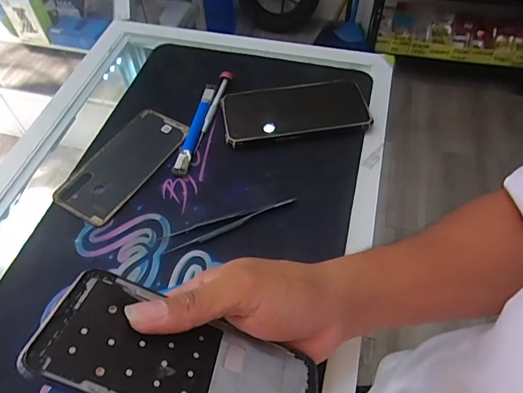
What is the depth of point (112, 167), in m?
0.443
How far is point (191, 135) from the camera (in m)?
0.460
